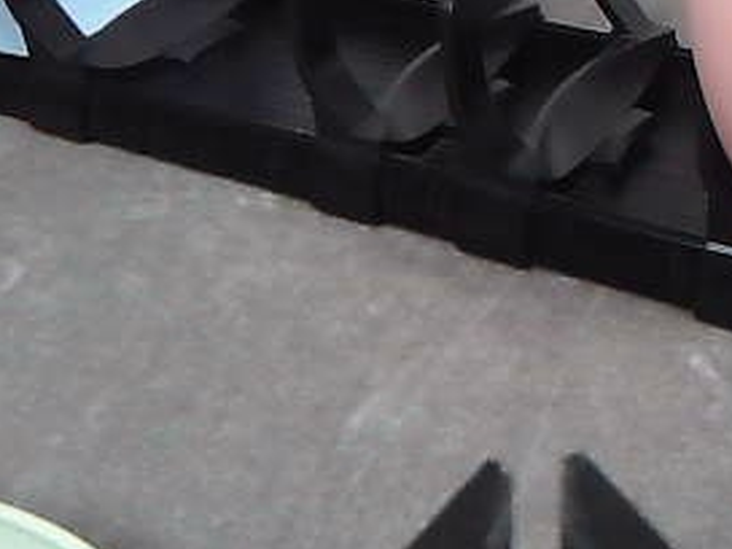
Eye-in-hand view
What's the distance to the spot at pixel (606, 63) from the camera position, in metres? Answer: 0.381m
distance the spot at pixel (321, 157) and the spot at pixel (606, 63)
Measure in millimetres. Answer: 96mm
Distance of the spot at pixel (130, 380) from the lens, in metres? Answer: 0.326m
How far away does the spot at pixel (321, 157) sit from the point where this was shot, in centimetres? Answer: 37.1cm
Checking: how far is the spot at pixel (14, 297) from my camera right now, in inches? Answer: 14.2in
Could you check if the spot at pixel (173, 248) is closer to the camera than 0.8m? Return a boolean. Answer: true
